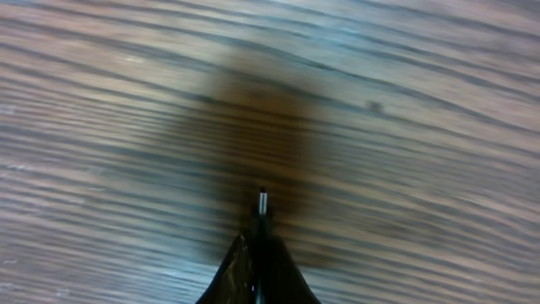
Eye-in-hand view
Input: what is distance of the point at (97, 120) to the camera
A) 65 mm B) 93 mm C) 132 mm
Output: B) 93 mm
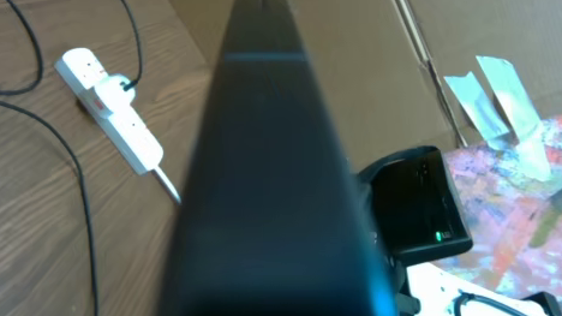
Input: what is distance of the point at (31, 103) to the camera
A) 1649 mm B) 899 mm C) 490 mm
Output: C) 490 mm
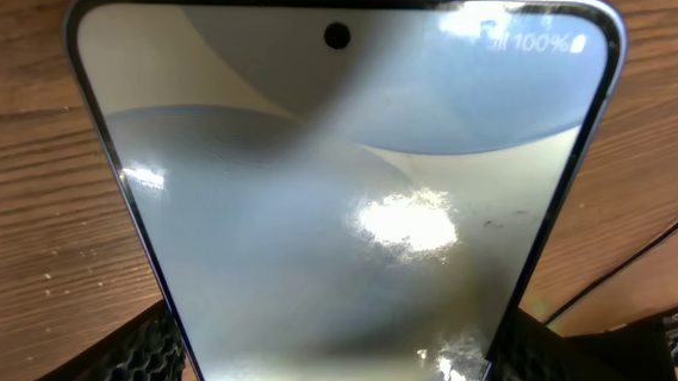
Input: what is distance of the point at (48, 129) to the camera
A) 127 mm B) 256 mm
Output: A) 127 mm
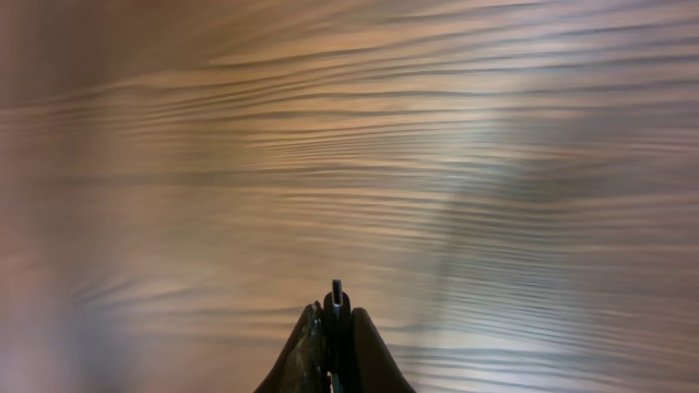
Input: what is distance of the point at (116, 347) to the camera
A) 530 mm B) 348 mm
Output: B) 348 mm
